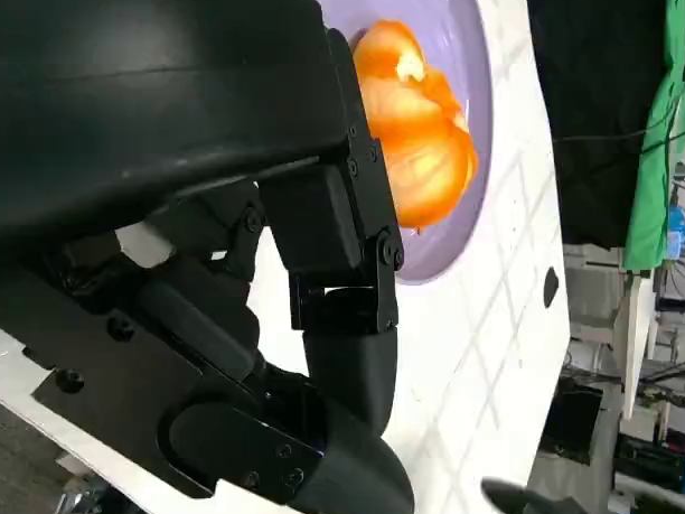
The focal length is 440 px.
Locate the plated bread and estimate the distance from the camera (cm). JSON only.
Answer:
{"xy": [420, 137], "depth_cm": 21.1}

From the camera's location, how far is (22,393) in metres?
0.14

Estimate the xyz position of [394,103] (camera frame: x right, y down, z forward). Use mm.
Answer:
(24, -72, 207)

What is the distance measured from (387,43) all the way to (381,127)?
45 mm

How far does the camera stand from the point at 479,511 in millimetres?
483

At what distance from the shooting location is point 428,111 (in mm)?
214

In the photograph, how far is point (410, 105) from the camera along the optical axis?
21.0cm

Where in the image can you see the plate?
(478,125)

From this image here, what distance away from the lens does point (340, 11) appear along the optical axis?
0.726 ft

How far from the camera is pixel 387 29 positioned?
21.9 cm

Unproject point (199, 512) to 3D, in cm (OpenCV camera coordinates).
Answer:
(-6.2, 11.2, 19.1)

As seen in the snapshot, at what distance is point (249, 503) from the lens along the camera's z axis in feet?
0.70

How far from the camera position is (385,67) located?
0.21 m
